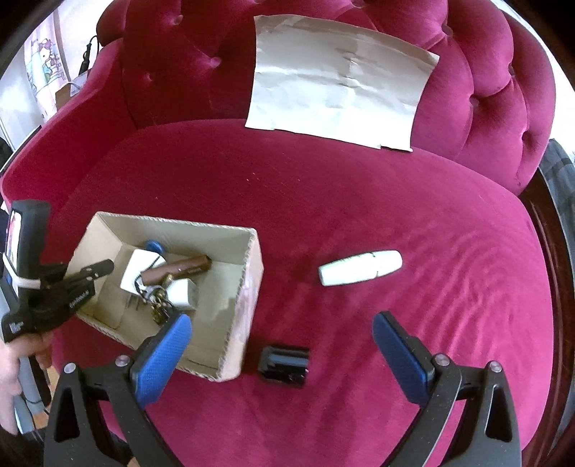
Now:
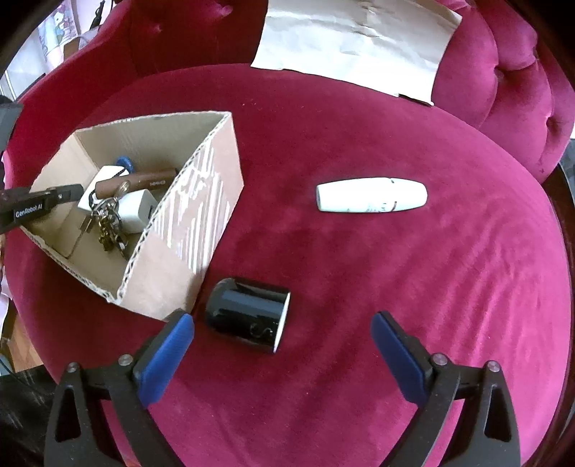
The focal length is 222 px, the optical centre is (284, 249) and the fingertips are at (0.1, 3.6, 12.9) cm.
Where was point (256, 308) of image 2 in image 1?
[291, 363]
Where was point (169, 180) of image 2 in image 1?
[203, 267]
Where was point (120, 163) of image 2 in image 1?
[153, 248]
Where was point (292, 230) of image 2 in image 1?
[304, 303]
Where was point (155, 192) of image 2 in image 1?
[194, 278]
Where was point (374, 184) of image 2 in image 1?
[360, 261]
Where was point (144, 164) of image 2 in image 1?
[175, 249]
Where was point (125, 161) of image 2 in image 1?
[156, 246]
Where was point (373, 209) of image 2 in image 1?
[360, 280]
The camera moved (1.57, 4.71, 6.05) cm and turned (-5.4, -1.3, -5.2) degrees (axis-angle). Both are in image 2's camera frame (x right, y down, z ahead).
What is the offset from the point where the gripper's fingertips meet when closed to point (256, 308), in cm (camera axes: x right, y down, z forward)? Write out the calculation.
In image 1: (291, 363)
Lens distortion: too large to triangulate
Depth by eye: about 10.0 cm
Right of the camera = (x - centre x) * depth / focal length = (256 - 284) * 10.0 / 222 = -1.3 cm
Down from the camera = (y - centre y) * depth / focal length = (308 - 249) * 10.0 / 222 = 2.7 cm
From the fingertips = (right, down, depth) - fingertips = (-1.3, 2.7, 10.0) - (0.1, 3.6, 12.9) = (-1.4, -0.9, -2.9) cm
Between the fingers? maybe
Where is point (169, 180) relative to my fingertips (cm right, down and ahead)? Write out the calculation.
In image 1: (203, 267)
Lens distortion: too large to triangulate
Depth by eye: about 15.7 cm
Right of the camera: about -9.3 cm
Down from the camera: about -5.6 cm
From the fingertips = (right, down, depth) - fingertips = (-9.3, -5.6, 15.7) - (0.1, 3.6, 12.9) = (-9.4, -9.2, 2.8) cm
Between the fingers? no
